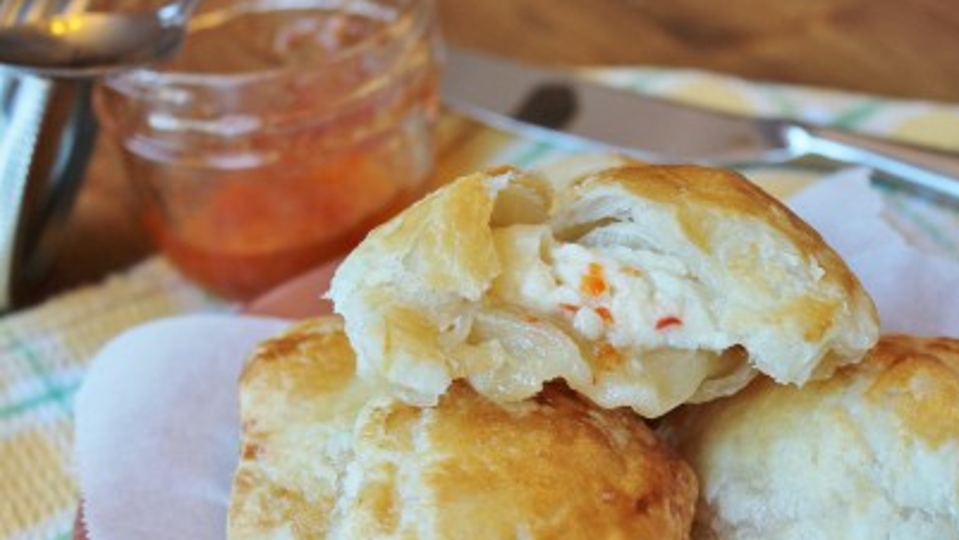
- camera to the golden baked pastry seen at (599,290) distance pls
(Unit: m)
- 0.329 metres
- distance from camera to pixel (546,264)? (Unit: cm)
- 33.2 centimetres
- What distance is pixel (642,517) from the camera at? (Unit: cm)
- 31.9 centimetres
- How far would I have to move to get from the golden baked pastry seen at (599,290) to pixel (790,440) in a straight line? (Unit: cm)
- 3.8 centimetres
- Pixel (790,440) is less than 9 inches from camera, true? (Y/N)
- N
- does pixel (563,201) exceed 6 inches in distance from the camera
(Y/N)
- Y
